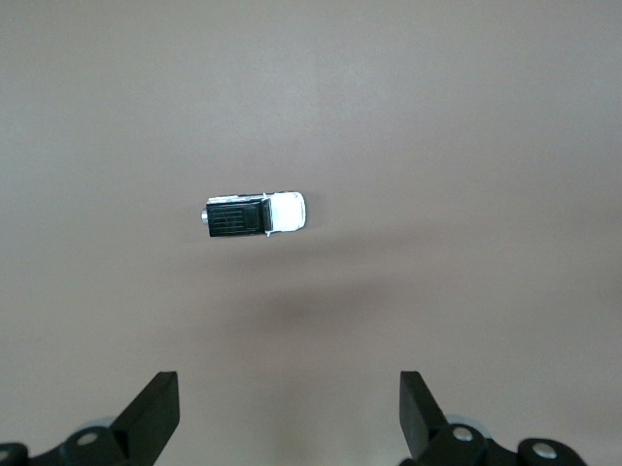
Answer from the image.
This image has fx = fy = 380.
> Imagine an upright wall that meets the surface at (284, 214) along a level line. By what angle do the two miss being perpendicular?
Around 13 deg
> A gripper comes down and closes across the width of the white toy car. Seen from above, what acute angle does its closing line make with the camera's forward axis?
Around 3 deg
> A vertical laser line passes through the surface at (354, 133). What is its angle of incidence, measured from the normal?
Around 0 deg
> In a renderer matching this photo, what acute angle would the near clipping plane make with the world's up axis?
Around 79 deg
